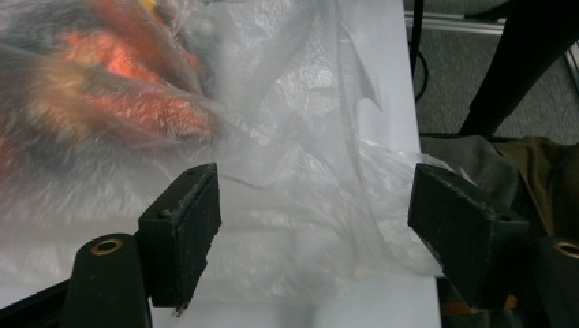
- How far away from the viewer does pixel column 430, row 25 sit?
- about 125.2 centimetres
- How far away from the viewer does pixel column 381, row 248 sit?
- about 18.6 centimetres
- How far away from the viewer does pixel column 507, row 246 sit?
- about 6.8 centimetres
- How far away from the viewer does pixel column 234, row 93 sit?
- about 23.4 centimetres
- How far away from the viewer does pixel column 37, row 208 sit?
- about 19.7 centimetres
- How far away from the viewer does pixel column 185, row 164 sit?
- about 21.2 centimetres
